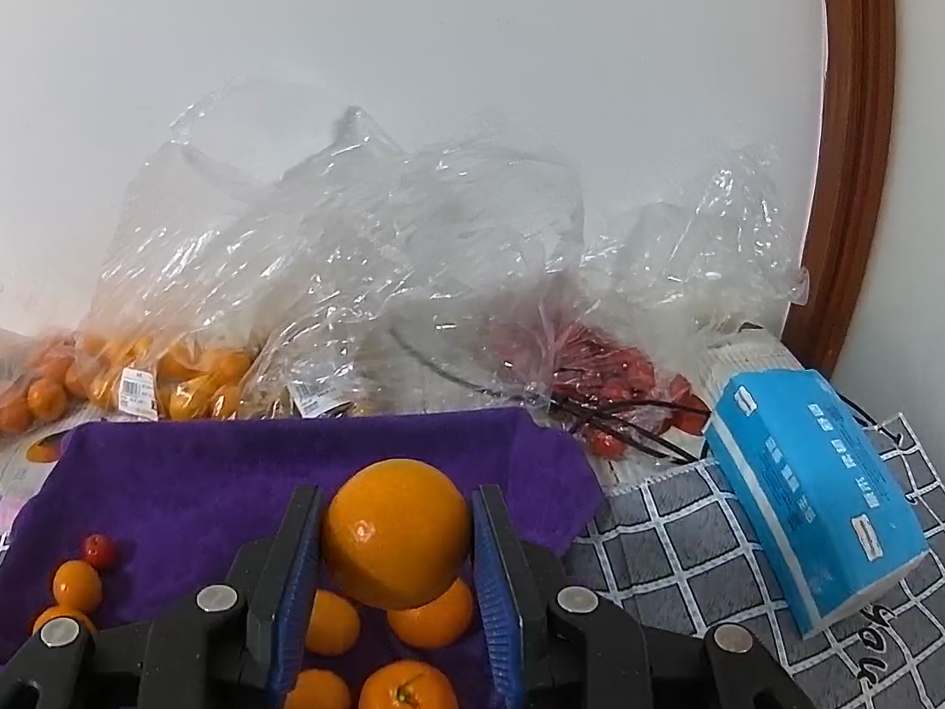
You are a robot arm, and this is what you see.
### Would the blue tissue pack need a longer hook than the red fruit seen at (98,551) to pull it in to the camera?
No.

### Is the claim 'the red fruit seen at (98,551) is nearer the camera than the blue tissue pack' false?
Yes.

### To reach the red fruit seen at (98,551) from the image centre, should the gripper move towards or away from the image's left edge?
Towards.

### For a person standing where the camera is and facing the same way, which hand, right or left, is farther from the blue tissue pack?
Left.

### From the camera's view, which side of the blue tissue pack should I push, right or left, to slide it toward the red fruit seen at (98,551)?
Right.

